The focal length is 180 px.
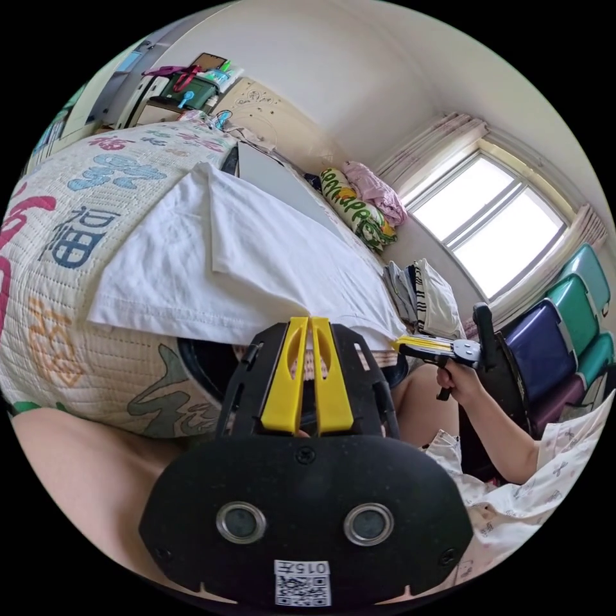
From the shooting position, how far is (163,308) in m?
0.139

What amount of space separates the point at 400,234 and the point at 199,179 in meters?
2.452

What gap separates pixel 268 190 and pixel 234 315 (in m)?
0.586

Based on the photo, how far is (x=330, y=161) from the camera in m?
2.241

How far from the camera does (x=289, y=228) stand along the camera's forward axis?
428mm

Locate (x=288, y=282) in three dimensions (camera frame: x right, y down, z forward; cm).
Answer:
(-3.7, -5.3, 28.5)

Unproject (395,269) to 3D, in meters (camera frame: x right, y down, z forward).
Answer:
(0.600, -0.323, 1.194)

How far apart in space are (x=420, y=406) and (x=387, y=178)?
306.0 centimetres

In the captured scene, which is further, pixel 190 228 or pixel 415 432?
pixel 415 432

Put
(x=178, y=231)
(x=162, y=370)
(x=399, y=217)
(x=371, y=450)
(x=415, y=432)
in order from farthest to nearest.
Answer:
(x=399, y=217)
(x=415, y=432)
(x=178, y=231)
(x=162, y=370)
(x=371, y=450)

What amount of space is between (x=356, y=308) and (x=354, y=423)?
38.2cm

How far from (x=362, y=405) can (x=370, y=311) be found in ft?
1.441

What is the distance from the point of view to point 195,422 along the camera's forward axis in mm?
222

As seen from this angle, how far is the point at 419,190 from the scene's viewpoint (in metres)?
2.118

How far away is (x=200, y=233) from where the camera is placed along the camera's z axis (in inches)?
8.68

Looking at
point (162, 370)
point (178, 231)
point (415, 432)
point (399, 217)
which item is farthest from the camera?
point (399, 217)

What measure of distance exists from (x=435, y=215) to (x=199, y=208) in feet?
10.102

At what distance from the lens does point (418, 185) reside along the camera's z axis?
2.004 metres

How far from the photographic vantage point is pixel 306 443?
50 millimetres

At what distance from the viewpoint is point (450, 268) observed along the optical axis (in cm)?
167.9

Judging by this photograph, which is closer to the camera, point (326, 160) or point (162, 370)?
point (162, 370)

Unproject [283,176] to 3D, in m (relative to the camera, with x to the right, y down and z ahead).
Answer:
(-0.185, -0.908, 0.984)

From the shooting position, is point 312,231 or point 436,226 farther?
point 436,226
